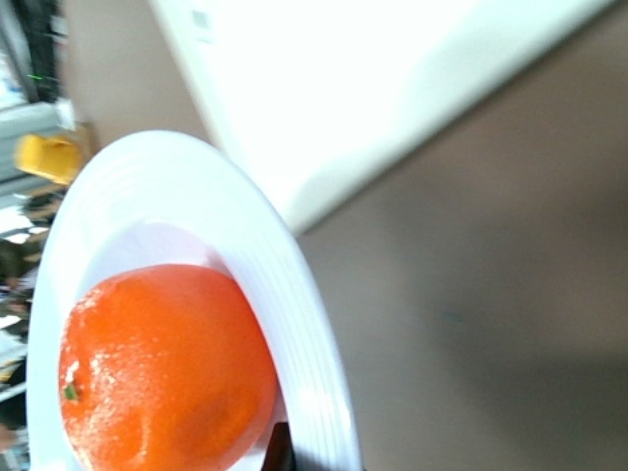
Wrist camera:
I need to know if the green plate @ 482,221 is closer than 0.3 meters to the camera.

I don't see the green plate anywhere in the frame.

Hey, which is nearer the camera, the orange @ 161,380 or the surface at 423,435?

The orange @ 161,380 sits closer.

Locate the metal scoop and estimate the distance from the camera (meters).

The camera can't see the metal scoop from here.

